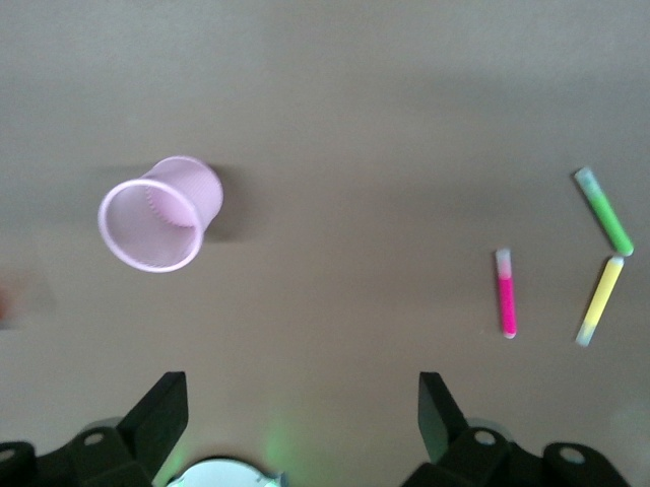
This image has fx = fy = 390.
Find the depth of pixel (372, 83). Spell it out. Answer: Three hundred eighty-nine millimetres
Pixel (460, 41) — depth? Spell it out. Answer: Three hundred seventy-four millimetres
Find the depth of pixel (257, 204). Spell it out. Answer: Four hundred forty-four millimetres
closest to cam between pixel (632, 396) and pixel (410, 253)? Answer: Pixel (410, 253)
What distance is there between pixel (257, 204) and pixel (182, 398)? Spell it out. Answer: Three hundred fifteen millimetres
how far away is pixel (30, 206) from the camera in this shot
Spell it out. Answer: Four hundred forty-one millimetres
